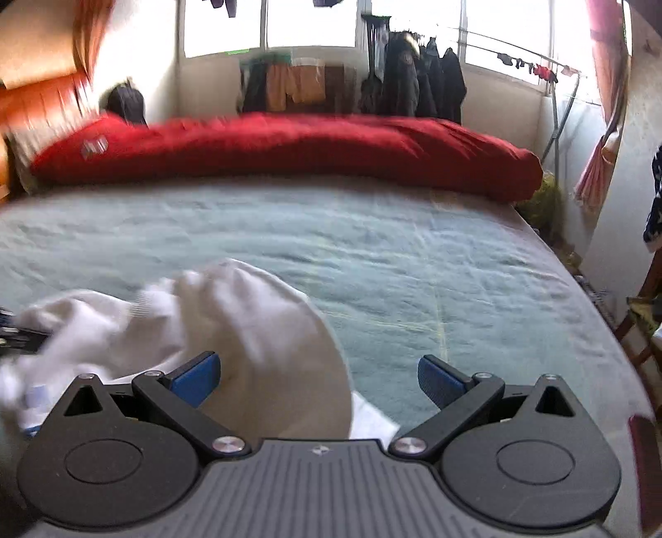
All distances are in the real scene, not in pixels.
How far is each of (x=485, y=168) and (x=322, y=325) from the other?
724 millimetres

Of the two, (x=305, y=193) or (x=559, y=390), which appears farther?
(x=305, y=193)

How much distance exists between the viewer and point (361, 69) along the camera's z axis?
5.464ft

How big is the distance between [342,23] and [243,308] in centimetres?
261.5

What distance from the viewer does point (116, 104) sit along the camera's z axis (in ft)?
4.635

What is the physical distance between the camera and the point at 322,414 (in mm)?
157

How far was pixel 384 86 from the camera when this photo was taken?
4.289 ft

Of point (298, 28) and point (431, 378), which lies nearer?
point (431, 378)

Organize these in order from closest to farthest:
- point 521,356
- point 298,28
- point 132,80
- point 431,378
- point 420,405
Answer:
1. point 431,378
2. point 420,405
3. point 521,356
4. point 132,80
5. point 298,28

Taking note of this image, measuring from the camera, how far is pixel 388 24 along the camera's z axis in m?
1.246

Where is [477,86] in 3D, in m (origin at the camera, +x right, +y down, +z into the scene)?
(1.224, -1.543, 1.802)

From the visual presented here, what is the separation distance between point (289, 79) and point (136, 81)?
1.230m

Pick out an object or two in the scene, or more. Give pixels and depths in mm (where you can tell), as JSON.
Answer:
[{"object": "wooden headboard", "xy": [37, 103]}, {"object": "rack", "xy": [557, 125], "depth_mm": 1519}]

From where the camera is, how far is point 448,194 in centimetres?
68.1

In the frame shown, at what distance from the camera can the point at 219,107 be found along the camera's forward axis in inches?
87.55

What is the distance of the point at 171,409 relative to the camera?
6.7 centimetres

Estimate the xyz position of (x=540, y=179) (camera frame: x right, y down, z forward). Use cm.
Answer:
(60.2, -28.6, 64.5)

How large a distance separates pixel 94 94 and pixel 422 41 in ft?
7.046
